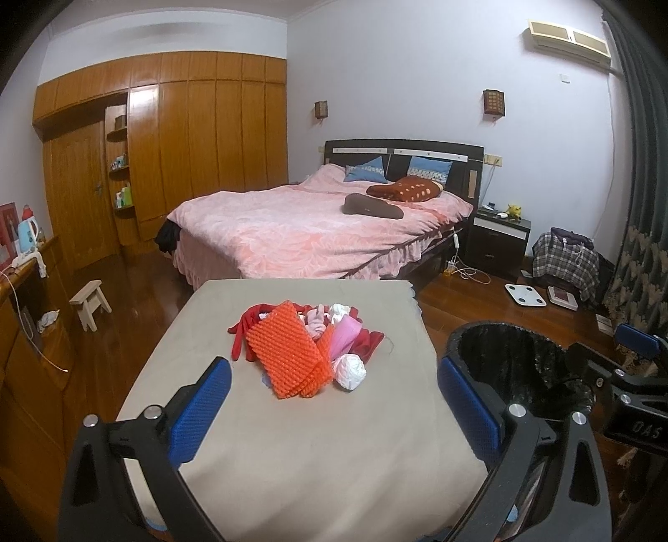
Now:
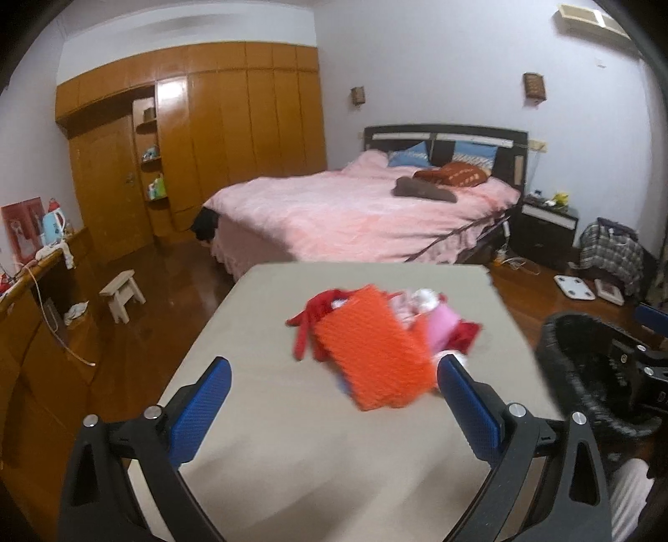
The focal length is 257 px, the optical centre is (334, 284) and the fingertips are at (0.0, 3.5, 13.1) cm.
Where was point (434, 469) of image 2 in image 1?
[336, 447]
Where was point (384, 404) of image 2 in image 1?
[294, 394]
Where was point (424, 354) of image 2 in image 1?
[320, 355]
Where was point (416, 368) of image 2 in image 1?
[313, 366]
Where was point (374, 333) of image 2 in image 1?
[287, 339]
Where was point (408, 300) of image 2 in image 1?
[321, 313]
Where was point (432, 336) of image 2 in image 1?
[335, 342]
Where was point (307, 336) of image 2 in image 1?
[241, 341]
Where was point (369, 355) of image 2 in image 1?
[282, 356]
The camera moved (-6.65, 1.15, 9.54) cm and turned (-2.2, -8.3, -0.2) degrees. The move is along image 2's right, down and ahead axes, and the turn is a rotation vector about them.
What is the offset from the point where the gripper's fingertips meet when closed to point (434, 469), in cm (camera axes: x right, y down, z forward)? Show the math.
Match in image 1: (336, 447)
Lens distortion: too large to triangulate
Estimated depth ≈ 19.9 cm
Right of the camera ≈ 10.4 cm
Down from the camera ≈ 19.2 cm
From the fingertips = (right, down, depth) − fingertips = (10.4, 19.2, 19.9) − (0.0, 3.5, 13.1) = (10.4, 15.7, 6.8) cm
Is that point where the fingertips would close? no
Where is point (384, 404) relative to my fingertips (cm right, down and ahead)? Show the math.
Match in image 1: (294, 394)
Lens distortion: too large to triangulate
Estimated depth ≈ 27.6 cm
Right of the camera ≈ 6.0 cm
Down from the camera ≈ 14.2 cm
From the fingertips = (right, down, depth) − fingertips = (6.0, 14.2, 27.6) − (0.0, 3.5, 13.1) = (6.0, 10.7, 14.5) cm
Is that point where the fingertips would close? no
